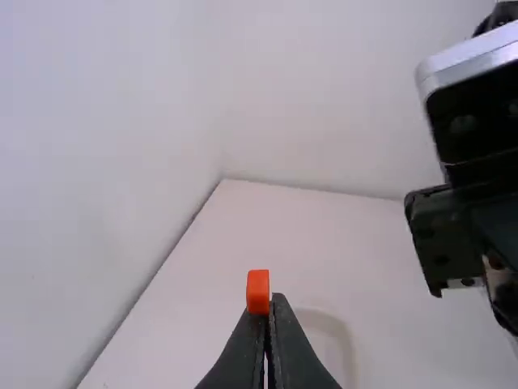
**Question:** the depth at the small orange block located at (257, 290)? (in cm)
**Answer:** Around 7.6 centimetres.

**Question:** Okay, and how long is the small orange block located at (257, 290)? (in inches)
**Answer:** That's around 0.4 inches.

